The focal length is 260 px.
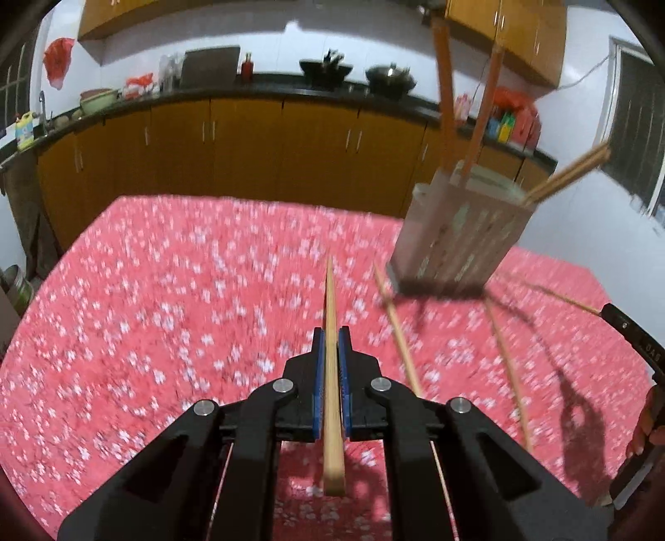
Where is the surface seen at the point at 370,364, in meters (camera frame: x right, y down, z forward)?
(0.014, 0.033, 0.087)

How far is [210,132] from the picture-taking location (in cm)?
107.8

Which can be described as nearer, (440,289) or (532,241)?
(440,289)

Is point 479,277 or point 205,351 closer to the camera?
point 205,351

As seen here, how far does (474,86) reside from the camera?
1.392m

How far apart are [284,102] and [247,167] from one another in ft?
1.313

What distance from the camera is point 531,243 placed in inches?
62.92

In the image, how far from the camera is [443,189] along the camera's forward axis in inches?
7.62

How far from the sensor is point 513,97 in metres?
1.279

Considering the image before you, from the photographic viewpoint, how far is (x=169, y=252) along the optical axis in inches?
10.37

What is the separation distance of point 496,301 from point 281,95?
1.227 meters

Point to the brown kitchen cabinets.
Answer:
(249, 150)

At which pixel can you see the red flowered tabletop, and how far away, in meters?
(166, 333), 0.190 meters

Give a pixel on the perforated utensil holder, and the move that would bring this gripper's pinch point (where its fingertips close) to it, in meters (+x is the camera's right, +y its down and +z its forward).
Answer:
[457, 241], offset (0.126, -0.064, 0.104)

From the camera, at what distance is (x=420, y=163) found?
51.53 inches

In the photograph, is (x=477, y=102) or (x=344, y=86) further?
(x=477, y=102)

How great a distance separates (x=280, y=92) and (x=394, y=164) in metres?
0.720

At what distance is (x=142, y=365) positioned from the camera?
161mm

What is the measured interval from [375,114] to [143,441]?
1.401m

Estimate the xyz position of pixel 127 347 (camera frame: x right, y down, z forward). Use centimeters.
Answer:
(-18.2, 6.8, 16.7)
